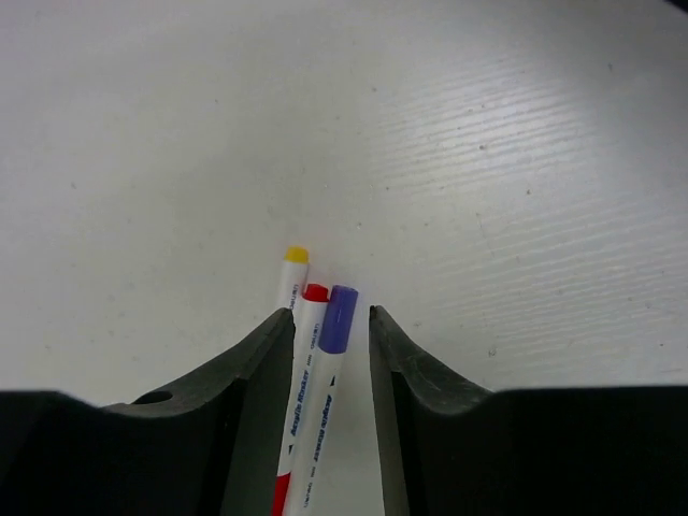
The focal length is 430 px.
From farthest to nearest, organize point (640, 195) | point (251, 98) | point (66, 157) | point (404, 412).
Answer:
point (66, 157) > point (251, 98) > point (640, 195) > point (404, 412)

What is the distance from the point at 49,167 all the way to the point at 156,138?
72 mm

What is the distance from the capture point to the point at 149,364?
0.750 feet

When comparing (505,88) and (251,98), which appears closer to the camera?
(505,88)

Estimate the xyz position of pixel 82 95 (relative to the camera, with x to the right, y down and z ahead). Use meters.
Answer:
(-0.150, -0.094, 0.238)

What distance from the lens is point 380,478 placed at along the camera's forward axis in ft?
0.659

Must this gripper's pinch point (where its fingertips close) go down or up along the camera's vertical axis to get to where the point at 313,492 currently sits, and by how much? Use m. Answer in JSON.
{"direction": "down", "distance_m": 0.095}

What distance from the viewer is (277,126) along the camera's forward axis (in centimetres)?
21.2

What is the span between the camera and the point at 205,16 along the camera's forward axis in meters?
0.221

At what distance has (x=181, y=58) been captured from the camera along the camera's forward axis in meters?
0.224

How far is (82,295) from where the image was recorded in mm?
238

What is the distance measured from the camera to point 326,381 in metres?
0.204

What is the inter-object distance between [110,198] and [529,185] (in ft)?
0.713

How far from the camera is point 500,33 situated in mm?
190

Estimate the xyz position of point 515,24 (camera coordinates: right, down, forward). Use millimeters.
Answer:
(76, -106, 188)

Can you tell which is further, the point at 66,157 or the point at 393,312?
the point at 66,157

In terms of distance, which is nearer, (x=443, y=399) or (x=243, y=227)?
(x=443, y=399)

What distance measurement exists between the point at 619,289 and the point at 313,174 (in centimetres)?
14.6

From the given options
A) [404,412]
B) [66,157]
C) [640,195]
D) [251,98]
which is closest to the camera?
[404,412]

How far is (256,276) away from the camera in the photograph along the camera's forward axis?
8.46 inches

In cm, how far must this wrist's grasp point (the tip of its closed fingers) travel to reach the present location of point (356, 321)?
5.6

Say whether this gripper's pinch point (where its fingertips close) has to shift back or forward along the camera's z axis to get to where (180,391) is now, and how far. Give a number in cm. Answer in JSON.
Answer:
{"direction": "back", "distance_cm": 7.2}

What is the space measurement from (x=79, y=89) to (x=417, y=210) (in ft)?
0.667

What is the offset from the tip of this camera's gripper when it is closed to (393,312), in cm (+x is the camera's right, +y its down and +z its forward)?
(2.8, 0.5, 5.1)

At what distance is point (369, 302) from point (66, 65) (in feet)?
0.720

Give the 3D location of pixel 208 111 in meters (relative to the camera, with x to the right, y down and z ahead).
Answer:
(-0.072, -0.078, 0.221)

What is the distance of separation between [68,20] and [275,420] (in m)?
0.262
